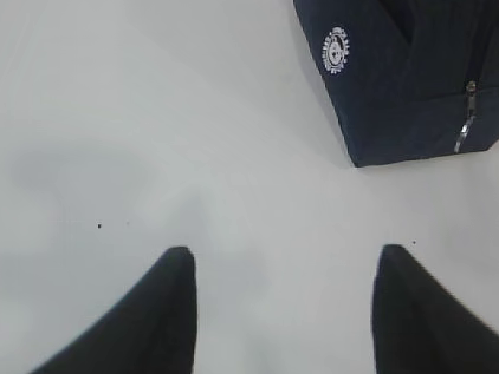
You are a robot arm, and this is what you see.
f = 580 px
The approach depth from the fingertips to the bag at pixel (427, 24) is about 8.7in.
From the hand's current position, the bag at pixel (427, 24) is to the right.
